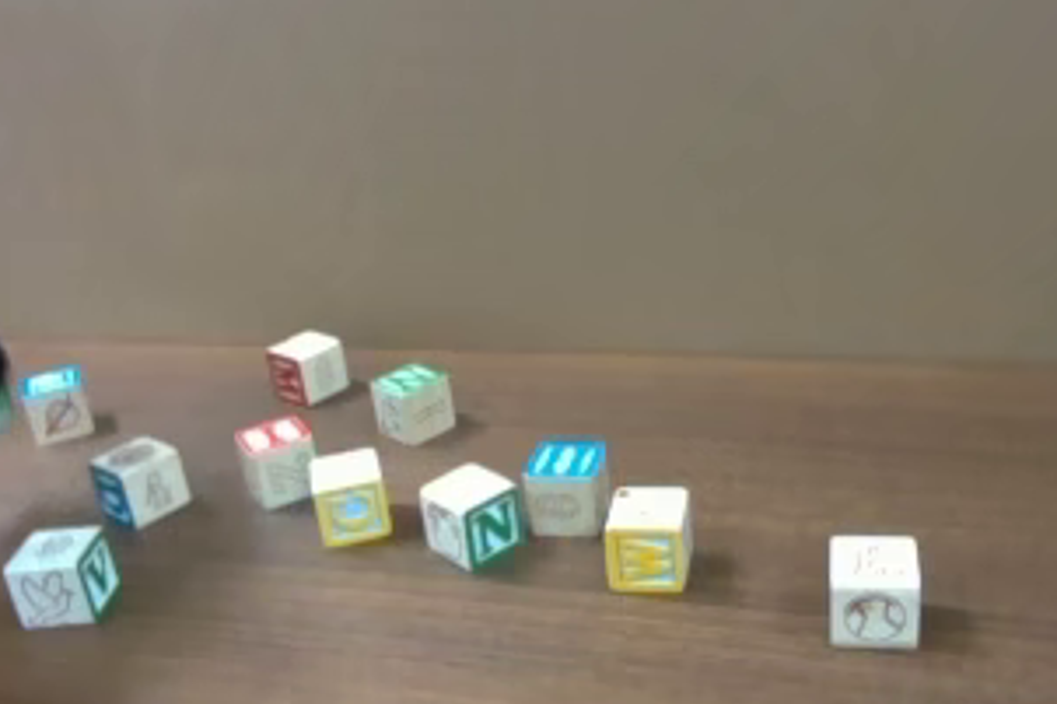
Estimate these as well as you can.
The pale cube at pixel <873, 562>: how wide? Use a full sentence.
The pale cube at pixel <873, 562> has a width of 1.2 in.

